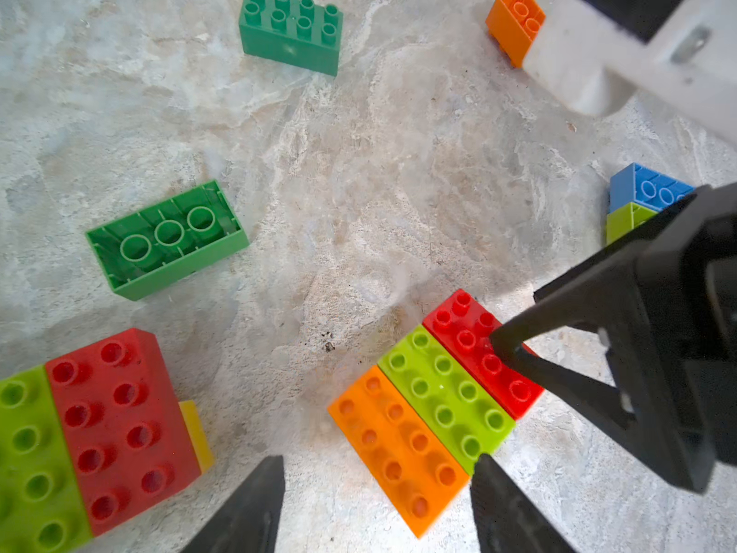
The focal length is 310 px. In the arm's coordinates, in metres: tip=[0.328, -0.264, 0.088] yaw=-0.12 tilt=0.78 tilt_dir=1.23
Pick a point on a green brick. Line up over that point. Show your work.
Green brick: pixel (465, 417)
Going straight down, the gripper lands at: (358, 441)
Error right in the image ≈ 0.048 m
Error up in the image ≈ 0.009 m
Image right, in the arm's axes = (cos(yaw), sin(yaw)) = (cos(-0.12), sin(-0.12)) = (0.993, -0.120)
Image up, in the arm's axes = (-sin(yaw), cos(yaw)) = (0.120, 0.993)
Move = error right × image right + error up × image up = 0.048 × (0.993, -0.120) + 0.009 × (0.120, 0.993) = (0.049, 0.003) m
New position = tip + move = (0.328, -0.264) + (0.049, 0.003) = (0.377, -0.261) m
Distance to move = √(0.049² + 0.003²) = 0.049 m
Already lined up (within 0.02 m)? 0.049 ≥ 0.02, so no
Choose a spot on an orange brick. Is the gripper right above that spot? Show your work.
Orange brick: pixel (419, 475)
Going straight down, the gripper lands at: (358, 441)
Error right in the image ≈ 0.026 m
Error up in the image ≈ -0.012 m
Image right, in the arm's axes = (cos(yaw), sin(yaw)) = (cos(-0.12), sin(-0.12)) = (0.993, -0.120)
Image up, in the arm's axes = (-sin(yaw), cos(yaw)) = (0.120, 0.993)
Move = error right × image right + error up × image up = 0.026 × (0.993, -0.120) + (-0.012) × (0.120, 0.993) = (0.024, -0.015) m
New position = tip + move = (0.328, -0.264) + (0.024, -0.015) = (0.352, -0.279) m
Distance to move = √(0.024² + (-0.015)²) = 0.028 m
Lined up (within 0.02 m)? 0.028 ≥ 0.02, so no
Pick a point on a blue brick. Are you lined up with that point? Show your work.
Blue brick: pixel (640, 185)
Going straight down, the gripper lands at: (358, 441)
Error right in the image ≈ 0.203 m
Error up in the image ≈ 0.150 m
Image right, in the arm's axes = (cos(yaw), sin(yaw)) = (cos(-0.12), sin(-0.12)) = (0.993, -0.120)
Image up, in the arm's axes = (-sin(yaw), cos(yaw)) = (0.120, 0.993)
Move = error right × image right + error up × image up = 0.203 × (0.993, -0.120) + 0.150 × (0.120, 0.993) = (0.220, 0.125) m
New position = tip + move = (0.328, -0.264) + (0.220, 0.125) = (0.548, -0.139) m
Distance to move = √(0.220² + 0.125²) = 0.253 m
Lined up (within 0.02 m)? 0.253 ≥ 0.02, so no
